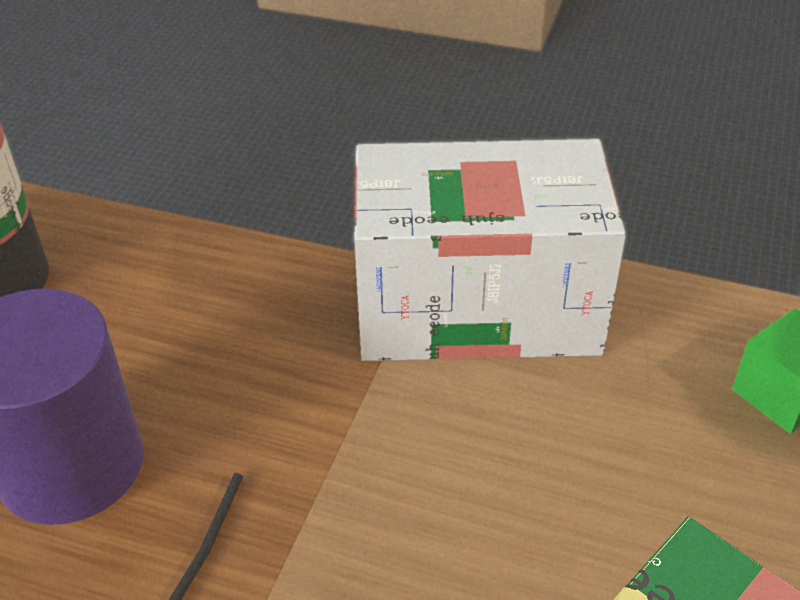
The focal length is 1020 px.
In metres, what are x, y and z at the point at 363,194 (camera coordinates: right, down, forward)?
(-0.016, -0.045, 0.440)

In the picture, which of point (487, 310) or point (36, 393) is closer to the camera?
point (36, 393)

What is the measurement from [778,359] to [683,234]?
140.8 centimetres

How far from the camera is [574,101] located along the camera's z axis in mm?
2085

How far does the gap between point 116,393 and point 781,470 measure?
272 mm

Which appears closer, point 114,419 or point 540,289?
point 114,419

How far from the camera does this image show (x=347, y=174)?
75.63 inches

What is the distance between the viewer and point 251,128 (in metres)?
2.03

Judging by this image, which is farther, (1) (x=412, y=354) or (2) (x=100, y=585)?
(1) (x=412, y=354)

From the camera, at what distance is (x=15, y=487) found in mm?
395

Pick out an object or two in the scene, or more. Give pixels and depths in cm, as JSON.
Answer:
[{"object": "cylinder", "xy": [62, 410], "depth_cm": 37.0}]

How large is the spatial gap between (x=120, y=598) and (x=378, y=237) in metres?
0.17

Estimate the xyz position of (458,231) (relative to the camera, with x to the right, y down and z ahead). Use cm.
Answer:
(2.4, -2.8, 42.1)

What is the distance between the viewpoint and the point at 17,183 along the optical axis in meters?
0.48

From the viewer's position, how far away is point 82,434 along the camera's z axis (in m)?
0.38

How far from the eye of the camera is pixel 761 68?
2.17 m

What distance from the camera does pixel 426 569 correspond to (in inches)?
15.52

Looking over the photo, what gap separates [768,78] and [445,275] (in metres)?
1.92
